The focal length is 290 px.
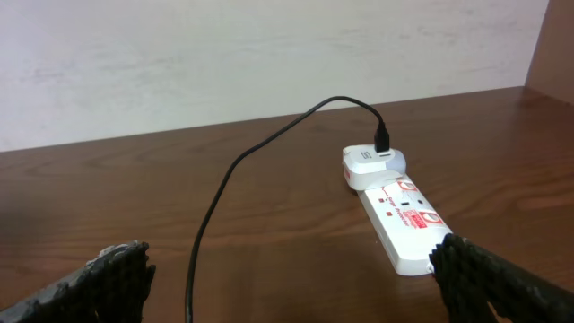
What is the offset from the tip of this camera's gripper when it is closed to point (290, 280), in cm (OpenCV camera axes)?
(0.6, 8.1, 18.4)

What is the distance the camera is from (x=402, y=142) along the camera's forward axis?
1.562 feet

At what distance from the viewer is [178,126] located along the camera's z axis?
61.1 cm

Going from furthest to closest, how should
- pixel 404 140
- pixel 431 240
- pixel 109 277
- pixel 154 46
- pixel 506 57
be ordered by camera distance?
1. pixel 506 57
2. pixel 154 46
3. pixel 404 140
4. pixel 431 240
5. pixel 109 277

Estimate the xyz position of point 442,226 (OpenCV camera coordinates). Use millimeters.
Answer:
(158, 66, 289)

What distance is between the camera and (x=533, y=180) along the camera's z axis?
0.364m

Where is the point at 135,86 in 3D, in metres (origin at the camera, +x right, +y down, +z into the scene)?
(-0.289, -0.143, 0.564)

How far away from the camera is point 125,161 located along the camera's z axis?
52.1 cm

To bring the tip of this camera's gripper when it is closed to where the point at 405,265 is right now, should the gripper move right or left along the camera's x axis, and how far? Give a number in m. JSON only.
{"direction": "right", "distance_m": 0.111}

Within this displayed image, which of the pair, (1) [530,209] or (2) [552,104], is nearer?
(1) [530,209]

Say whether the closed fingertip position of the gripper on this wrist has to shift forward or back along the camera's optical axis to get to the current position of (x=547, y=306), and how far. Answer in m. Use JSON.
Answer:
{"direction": "back", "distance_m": 0.038}

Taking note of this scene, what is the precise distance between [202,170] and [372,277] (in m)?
0.302

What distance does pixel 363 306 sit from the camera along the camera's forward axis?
0.249 meters

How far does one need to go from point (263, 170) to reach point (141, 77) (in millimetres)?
318

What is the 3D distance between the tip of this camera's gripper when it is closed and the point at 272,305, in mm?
189

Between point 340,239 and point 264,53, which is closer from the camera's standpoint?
point 340,239

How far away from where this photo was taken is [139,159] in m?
0.522

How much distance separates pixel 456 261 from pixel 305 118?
520 millimetres

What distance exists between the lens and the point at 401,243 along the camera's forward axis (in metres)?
0.275

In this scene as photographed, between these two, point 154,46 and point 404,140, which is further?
point 154,46

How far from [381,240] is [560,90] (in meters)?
0.527

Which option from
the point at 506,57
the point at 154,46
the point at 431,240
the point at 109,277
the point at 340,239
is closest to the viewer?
the point at 109,277

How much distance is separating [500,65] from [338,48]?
0.350 meters

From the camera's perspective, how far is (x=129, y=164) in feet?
1.672

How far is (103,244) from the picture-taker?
348mm

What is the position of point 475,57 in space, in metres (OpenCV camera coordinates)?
(0.392, -0.209, 0.590)

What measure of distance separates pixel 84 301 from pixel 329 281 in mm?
239
